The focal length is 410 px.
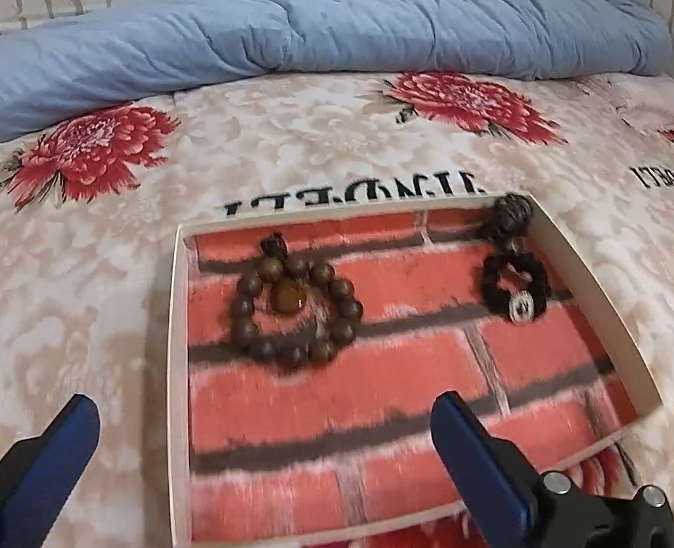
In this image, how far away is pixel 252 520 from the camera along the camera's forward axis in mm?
190

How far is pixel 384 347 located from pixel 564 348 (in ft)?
0.497

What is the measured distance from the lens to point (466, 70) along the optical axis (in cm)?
67.8

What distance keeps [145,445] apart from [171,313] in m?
0.087

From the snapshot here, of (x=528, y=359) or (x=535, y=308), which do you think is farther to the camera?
(x=535, y=308)

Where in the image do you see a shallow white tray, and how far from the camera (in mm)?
(179, 391), 221 mm

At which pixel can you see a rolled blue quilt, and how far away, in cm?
(263,43), 56.6 cm

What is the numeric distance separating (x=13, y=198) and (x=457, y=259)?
20.39 inches

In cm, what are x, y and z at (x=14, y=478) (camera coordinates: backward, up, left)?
(-5.7, -4.4, 6.5)

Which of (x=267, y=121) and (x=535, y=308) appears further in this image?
(x=267, y=121)

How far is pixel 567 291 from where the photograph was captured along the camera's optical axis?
326mm

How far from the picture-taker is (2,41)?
1.716 feet

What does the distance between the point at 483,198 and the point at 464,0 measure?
579 mm

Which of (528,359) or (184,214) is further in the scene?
(184,214)

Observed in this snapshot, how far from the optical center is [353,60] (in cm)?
61.8

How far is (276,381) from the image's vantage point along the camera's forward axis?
0.829ft

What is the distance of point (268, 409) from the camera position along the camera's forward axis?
0.781 ft

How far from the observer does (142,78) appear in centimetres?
53.8

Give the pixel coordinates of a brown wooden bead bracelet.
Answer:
(294, 319)

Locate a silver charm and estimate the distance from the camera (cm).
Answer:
[521, 309], 29.7 cm

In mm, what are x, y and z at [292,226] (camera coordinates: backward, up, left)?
(-331, 39, 36)
